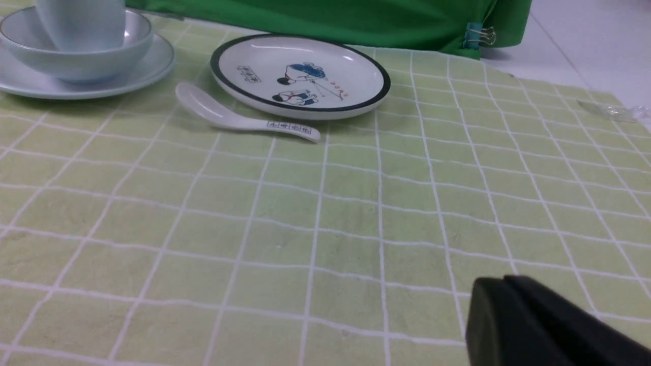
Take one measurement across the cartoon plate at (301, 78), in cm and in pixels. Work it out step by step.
Actual span ≈ 18.1 cm
Edge pixels: (210, 64), (388, 91)
Span in pixels = √((388 - 210)² + (91 - 64)²) = 180 px
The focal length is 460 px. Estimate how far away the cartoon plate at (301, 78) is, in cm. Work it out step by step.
Depth = focal length · actual span / span in pixels = 460 · 18.1 / 180 = 46.3 cm
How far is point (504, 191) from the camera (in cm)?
40.4
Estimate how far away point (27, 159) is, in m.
0.349
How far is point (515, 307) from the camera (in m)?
0.084
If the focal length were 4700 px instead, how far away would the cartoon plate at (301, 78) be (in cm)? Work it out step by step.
Depth = focal length · actual span / span in pixels = 4700 · 18.1 / 180 = 472.6 cm
